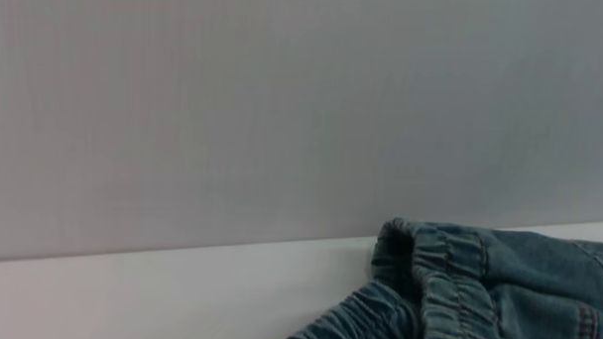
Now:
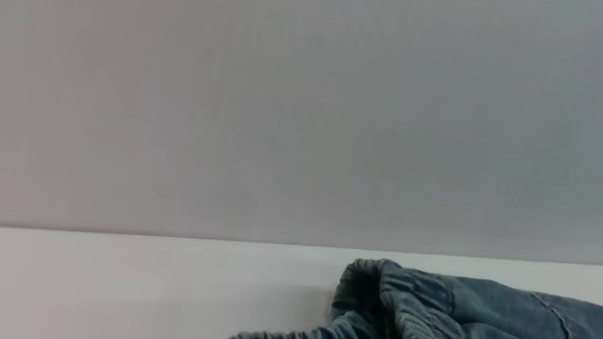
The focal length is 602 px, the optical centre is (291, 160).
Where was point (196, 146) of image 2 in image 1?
[129, 157]
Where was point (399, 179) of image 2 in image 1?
[362, 165]
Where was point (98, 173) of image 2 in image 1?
[25, 201]
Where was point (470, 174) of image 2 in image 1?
[439, 150]
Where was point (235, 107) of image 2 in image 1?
[164, 110]
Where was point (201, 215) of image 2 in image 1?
[150, 231]
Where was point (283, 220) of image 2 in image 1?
[242, 224]
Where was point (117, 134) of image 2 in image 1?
[36, 156]
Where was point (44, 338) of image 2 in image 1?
out of view
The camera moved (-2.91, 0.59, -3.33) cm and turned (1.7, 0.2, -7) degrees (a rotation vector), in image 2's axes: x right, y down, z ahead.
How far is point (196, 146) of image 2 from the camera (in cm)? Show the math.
In image 1: (129, 157)
Lens distortion: small
Without the rotation = (129, 157) rotated by (-1.7, -0.2, 7) degrees = (127, 155)
Shift in x = 127 - 196 = -69 px
Pixels from centre = 127 - 291 = -164 px
Depth = (focal length * move right - pixels from centre * move ahead) / shift = (602 * (-2.91) - (-164) * (-3.33)) / (-69) = (-1751.82 - 546.12) / (-69) = -2297.94 / (-69) = 33.3 cm
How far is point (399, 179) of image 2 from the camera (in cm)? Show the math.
In image 1: (362, 165)
Lens distortion: small
Without the rotation = (362, 165) rotated by (-1.7, -0.2, 7) degrees = (358, 191)
Shift in x = 358 - 399 = -41 px
Pixels from centre = 358 - 291 = 67 px
Depth = (focal length * move right - pixels from centre * move ahead) / shift = (602 * (-2.91) - 67 * (-3.33)) / (-41) = (-1751.82 - (-223.11)) / (-41) = -1528.71 / (-41) = 37.3 cm
